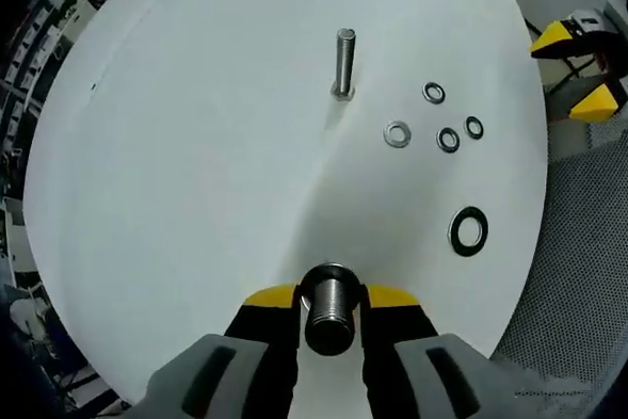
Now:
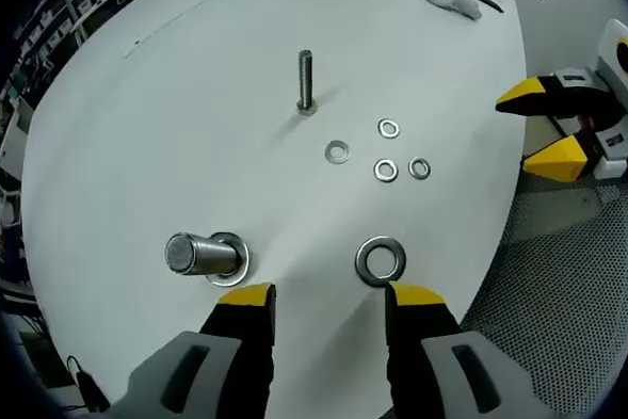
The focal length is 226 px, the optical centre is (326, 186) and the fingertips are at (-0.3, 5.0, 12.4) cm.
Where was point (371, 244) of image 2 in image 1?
[458, 216]
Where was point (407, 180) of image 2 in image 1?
[468, 143]
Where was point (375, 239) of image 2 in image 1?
[461, 211]
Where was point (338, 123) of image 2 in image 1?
[385, 101]
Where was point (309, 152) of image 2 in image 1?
[371, 142]
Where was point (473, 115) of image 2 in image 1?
[493, 55]
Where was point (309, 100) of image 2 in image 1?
[347, 85]
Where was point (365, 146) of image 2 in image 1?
[420, 119]
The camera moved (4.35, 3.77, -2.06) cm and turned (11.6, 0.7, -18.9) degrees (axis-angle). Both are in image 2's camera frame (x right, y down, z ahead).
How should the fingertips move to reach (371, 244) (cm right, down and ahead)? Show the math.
Match in image 1: (458, 216)
Lens distortion: too large to triangulate
Depth by eye ≈ 15.0 cm
Right of the camera ≈ 3.1 cm
Down from the camera ≈ 4.0 cm
From the fingertips = (right, down, depth) - fingertips = (3.1, 4.0, 15.0) - (-0.3, 5.0, 12.4) = (3.4, -1.0, 2.6) cm
If I closed now, would that point be between the fingertips? no
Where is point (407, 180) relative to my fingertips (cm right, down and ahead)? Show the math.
Match in image 1: (468, 143)
Lens distortion: too large to triangulate
Depth by eye ≈ 16.8 cm
Right of the camera ≈ 6.4 cm
Down from the camera ≈ -0.4 cm
From the fingertips = (right, down, depth) - fingertips = (6.4, -0.4, 16.8) - (-0.3, 5.0, 12.4) = (6.7, -5.4, 4.4) cm
If I closed now, would that point be between the fingertips? no
